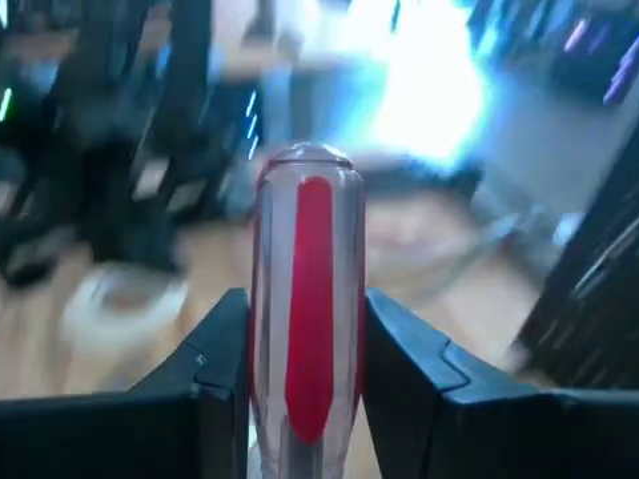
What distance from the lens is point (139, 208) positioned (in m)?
0.328

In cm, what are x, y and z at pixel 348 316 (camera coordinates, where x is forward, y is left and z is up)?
(8.2, -0.5, -1.4)

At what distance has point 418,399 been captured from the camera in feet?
0.222

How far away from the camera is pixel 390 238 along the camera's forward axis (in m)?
0.612

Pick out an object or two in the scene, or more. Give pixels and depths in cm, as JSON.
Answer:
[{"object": "red-handled screwdriver", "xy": [309, 305], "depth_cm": 7.8}]

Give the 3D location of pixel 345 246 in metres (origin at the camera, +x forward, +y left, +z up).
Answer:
(0.084, -0.005, -0.001)

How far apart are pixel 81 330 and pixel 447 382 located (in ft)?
1.486

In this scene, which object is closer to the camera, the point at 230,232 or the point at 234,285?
the point at 234,285

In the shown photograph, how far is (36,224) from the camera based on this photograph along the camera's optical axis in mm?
284

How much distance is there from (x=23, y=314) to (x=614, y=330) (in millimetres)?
572

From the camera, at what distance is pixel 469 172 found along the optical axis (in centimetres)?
75.0

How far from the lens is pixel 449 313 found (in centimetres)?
51.4

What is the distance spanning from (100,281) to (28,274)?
183 millimetres

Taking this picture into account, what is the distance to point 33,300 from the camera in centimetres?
48.7

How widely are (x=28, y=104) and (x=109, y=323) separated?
22.1 cm

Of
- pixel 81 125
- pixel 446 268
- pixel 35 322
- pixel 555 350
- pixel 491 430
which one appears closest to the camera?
pixel 491 430

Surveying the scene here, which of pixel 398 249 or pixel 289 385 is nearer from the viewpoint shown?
pixel 289 385

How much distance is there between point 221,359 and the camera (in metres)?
0.069
